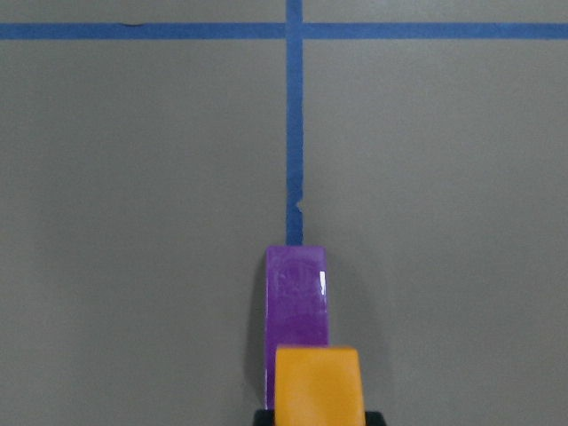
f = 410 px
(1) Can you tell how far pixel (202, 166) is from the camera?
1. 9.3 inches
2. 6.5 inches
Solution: 1
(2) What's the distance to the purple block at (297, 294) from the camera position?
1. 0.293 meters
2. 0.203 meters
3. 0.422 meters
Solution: 2
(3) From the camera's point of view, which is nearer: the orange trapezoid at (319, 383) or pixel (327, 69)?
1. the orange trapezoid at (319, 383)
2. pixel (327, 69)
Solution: 1
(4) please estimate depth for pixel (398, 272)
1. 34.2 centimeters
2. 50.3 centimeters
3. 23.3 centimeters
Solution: 3
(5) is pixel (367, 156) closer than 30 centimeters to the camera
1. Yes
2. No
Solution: 1
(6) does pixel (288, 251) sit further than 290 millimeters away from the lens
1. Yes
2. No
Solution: 2
